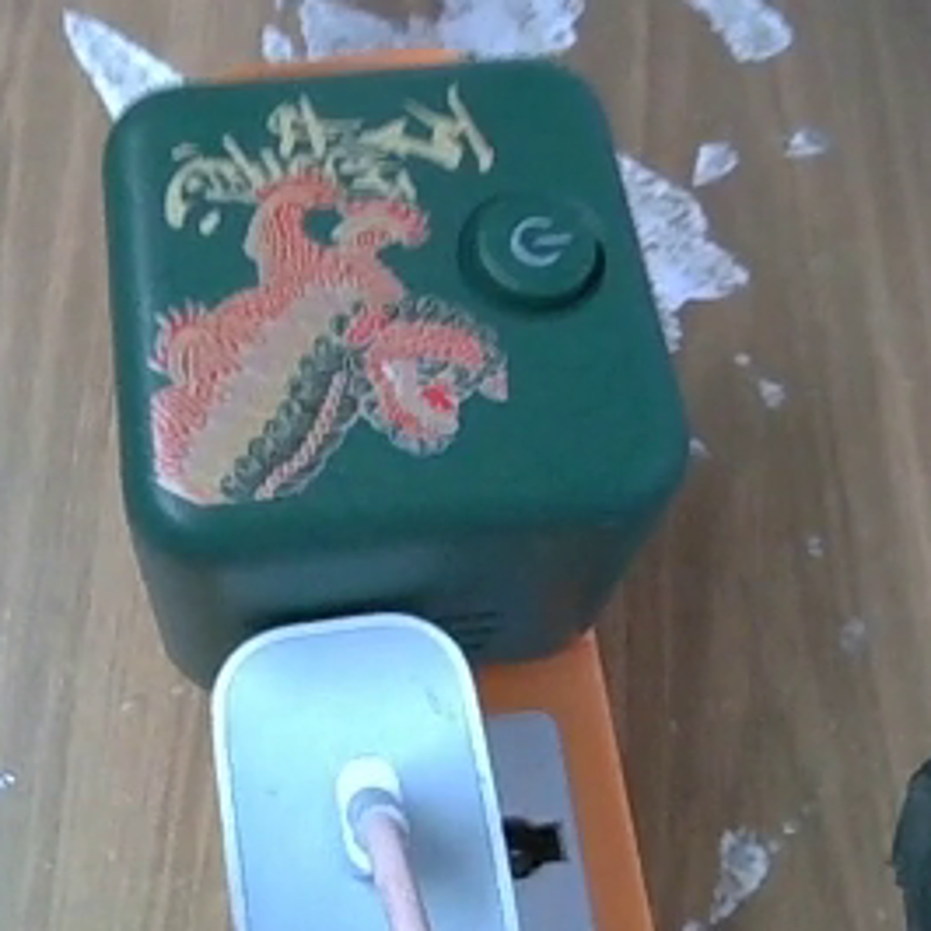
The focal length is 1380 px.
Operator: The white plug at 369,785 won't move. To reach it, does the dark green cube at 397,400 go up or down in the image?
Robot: Down
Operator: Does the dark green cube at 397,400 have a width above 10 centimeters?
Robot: No
